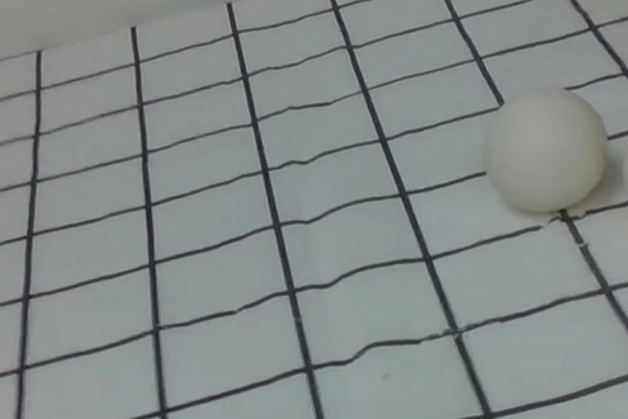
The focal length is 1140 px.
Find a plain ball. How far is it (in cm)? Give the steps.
Location: (544, 135)
Opposite edges: (545, 90), (545, 212)
Size in the image = 212 - 90 = 122 px
True size ≈ 4.0 cm
Distance = focal length · true size / size in the image = 1140 · 4.0 / 122 = 37.4 cm
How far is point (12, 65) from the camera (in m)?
0.566
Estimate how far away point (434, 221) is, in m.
0.401
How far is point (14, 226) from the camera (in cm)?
45.9
